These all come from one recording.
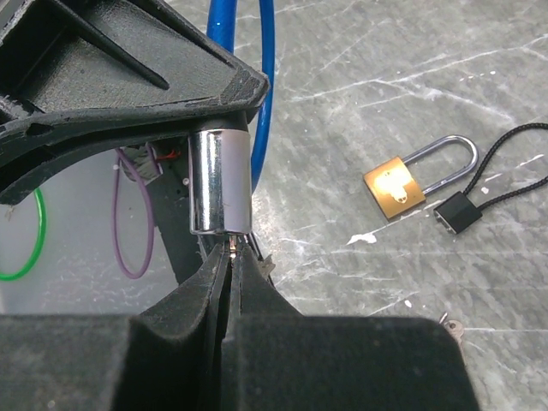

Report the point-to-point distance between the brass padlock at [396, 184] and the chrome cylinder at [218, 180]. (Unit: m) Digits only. 0.316
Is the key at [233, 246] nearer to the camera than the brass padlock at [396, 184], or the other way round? key
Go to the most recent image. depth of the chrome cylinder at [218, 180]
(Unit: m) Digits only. 0.139
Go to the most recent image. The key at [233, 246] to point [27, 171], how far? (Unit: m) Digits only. 0.093
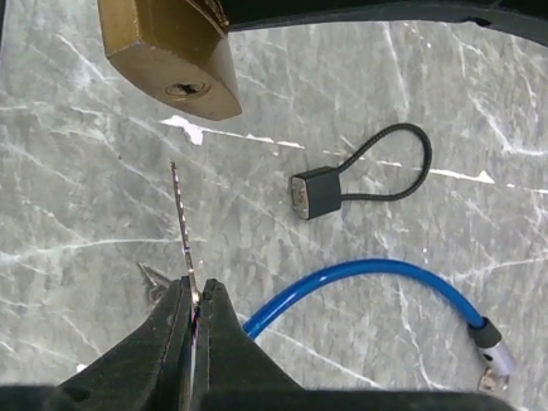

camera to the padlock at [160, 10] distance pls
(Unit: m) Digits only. 0.116
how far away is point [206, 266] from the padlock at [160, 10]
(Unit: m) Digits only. 0.288
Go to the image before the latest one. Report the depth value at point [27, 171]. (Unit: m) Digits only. 0.147
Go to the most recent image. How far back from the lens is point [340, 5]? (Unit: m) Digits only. 0.150
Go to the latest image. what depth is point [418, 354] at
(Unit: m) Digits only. 0.513
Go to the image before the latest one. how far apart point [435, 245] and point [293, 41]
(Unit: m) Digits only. 0.312
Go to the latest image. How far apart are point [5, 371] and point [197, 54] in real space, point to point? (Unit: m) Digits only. 0.288
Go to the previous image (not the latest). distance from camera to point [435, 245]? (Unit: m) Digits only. 0.408
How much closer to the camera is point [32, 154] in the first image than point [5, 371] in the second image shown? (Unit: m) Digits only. 0.182
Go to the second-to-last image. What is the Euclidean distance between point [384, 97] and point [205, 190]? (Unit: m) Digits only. 0.366
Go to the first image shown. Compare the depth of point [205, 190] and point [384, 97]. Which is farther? point [384, 97]
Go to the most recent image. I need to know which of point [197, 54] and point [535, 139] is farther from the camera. point [535, 139]
